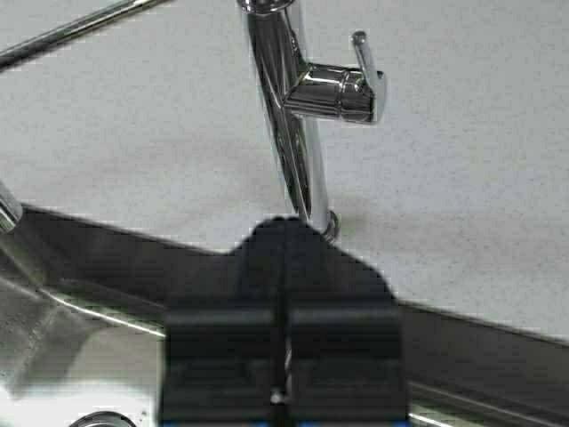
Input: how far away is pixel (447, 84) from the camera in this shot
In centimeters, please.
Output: About 62.3cm.
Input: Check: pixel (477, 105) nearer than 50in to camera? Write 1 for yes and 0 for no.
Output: 1
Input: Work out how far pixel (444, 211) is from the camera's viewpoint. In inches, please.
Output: 20.7in from the camera.
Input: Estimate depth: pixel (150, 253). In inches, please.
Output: About 23.0in from the camera.
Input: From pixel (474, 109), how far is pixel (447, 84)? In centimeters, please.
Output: Around 4.7cm, point to point.
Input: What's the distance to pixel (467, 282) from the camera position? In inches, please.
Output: About 18.9in from the camera.
